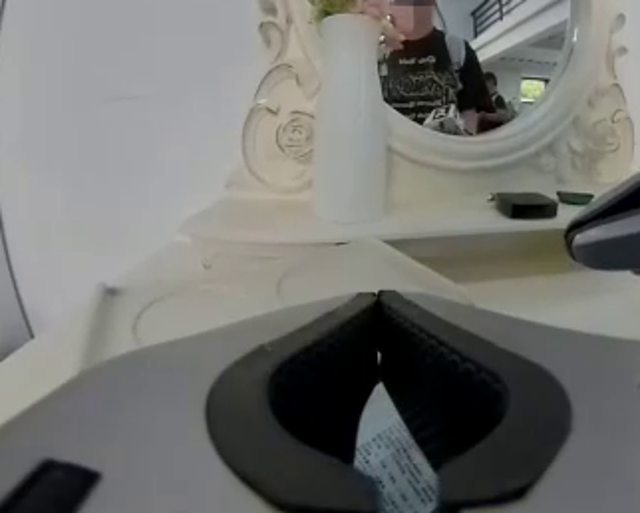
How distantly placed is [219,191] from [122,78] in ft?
0.893

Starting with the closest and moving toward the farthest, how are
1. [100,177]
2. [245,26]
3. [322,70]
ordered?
[322,70] → [245,26] → [100,177]

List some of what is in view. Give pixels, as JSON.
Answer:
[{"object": "thin white slip", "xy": [398, 488]}]

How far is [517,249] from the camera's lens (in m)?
0.410

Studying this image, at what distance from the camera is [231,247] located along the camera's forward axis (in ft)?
1.097

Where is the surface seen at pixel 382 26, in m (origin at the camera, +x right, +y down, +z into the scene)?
(0.065, -0.258, 0.267)

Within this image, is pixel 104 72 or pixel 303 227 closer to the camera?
pixel 303 227

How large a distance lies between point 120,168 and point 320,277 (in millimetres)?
453

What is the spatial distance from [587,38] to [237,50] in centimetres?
56.1

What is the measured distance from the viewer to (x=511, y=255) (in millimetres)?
415

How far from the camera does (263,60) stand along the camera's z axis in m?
0.360

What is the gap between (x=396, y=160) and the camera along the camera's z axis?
39.6 cm

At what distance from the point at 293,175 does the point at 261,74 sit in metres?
0.152

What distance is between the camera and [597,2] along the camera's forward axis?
23.0 cm

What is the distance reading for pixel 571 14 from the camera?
27.0cm

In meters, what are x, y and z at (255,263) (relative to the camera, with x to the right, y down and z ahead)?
(-0.058, 0.007, 0.283)

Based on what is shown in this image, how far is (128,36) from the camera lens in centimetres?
38.8

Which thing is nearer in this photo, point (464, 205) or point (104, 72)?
point (464, 205)
